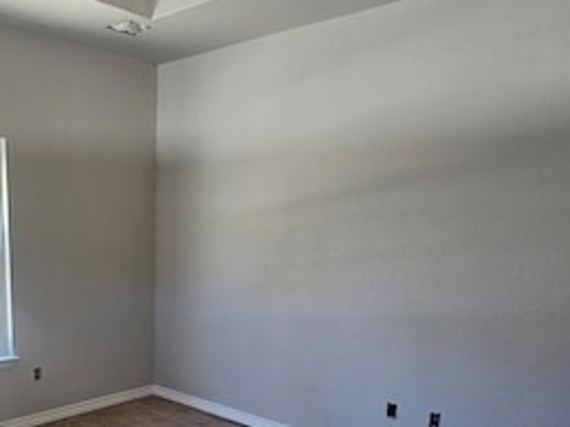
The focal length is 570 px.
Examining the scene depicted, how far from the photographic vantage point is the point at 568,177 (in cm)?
316

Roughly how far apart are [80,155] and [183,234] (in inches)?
40.0

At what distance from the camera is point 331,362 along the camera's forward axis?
3769 millimetres

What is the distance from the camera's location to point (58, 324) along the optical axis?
3.92 m

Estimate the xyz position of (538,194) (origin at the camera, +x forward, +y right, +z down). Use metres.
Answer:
(3.22, 1.18, -0.04)

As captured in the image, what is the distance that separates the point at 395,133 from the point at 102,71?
7.09 ft

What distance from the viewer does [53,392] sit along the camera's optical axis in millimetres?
3863

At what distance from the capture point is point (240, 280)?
4231 mm

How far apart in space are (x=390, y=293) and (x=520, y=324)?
2.28 feet

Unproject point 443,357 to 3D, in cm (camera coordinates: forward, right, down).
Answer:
(339, 85, 84)

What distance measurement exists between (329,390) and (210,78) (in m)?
2.41

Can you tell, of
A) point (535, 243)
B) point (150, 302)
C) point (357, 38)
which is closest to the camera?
point (535, 243)

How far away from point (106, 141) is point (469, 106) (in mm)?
2453

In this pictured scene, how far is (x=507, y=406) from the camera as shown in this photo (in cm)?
320

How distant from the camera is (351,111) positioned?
3.81 m

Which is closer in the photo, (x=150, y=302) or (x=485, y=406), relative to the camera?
(x=485, y=406)

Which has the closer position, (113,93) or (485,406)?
(485,406)

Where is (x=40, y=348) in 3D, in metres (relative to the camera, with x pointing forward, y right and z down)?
(3.78, -1.77, 0.97)

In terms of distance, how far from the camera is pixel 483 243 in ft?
11.0

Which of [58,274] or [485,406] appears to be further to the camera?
[58,274]

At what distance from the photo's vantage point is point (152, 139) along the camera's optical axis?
186 inches

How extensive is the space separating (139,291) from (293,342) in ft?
4.75

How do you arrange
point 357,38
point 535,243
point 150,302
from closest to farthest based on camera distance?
point 535,243 < point 357,38 < point 150,302
